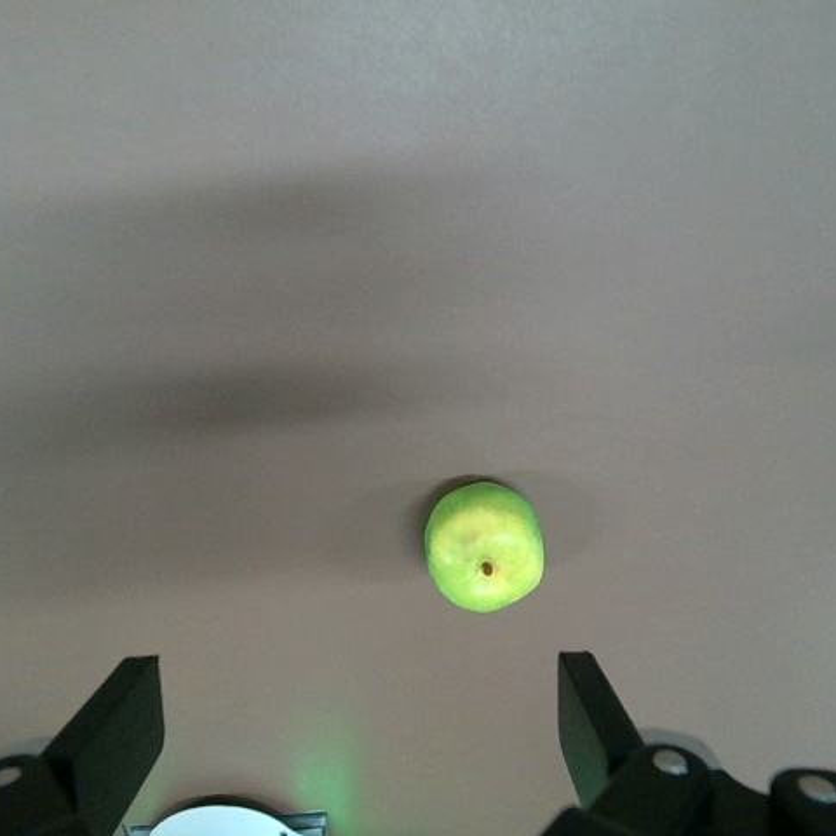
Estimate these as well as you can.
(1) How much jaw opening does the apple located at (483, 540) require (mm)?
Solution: Close to 74 mm.
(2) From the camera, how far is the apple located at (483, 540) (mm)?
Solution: Approximately 424 mm.
